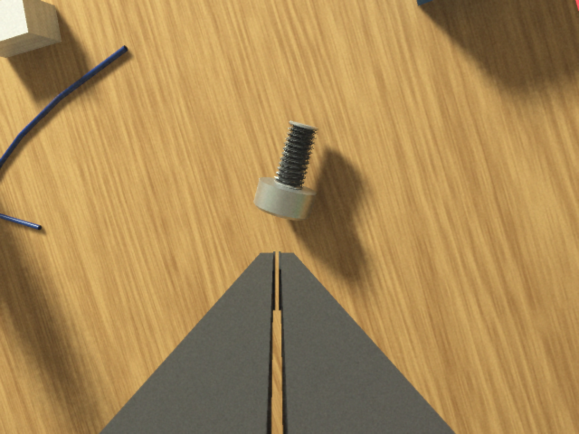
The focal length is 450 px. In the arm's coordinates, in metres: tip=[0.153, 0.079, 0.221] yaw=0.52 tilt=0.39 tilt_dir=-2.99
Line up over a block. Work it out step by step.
Block: pixel (26, 26)
Going straight down, the gripper lands at: (360, 212)
Offset right in the image ~ -0.241 m
Offset up in the image ~ 0.130 m
Image right, in the arm's axes = (cos(yaw), sin(yaw)) = (cos(0.52), sin(0.52)) = (0.868, 0.497)
Image up, in the arm's axes = (-sin(yaw), cos(yaw)) = (-0.497, 0.868)
Move = offset right * image right + offset up * image up = -0.241 * (0.868, 0.497) + 0.130 * (-0.497, 0.868) = (-0.274, -0.007) m
Target = tip + move = (0.153, 0.079) + (-0.274, -0.007) = (-0.121, 0.072) m
Distance to move = sqrt((-0.274)**2 + (-0.007)**2) = 0.274 m
Lined up before the move (within 0.02 m)? 0.274 >= 0.02, so no
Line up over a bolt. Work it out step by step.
Bolt: pixel (289, 178)
Going straight down, the gripper lands at: (360, 212)
Offset right in the image ~ -0.040 m
Offset up in the image ~ 0.023 m
Image right, in the arm's axes = (cos(yaw), sin(yaw)) = (cos(0.52), sin(0.52)) = (0.868, 0.497)
Image up, in the arm's axes = (-sin(yaw), cos(yaw)) = (-0.497, 0.868)
Move = offset right * image right + offset up * image up = -0.040 * (0.868, 0.497) + 0.023 * (-0.497, 0.868) = (-0.046, 0.000) m
Target = tip + move = (0.153, 0.079) + (-0.046, 0.000) = (0.107, 0.079) m
Distance to move = sqrt((-0.046)**2 + 0.000**2) = 0.046 m
Lined up before the move (within 0.02 m)? 0.046 >= 0.02, so no
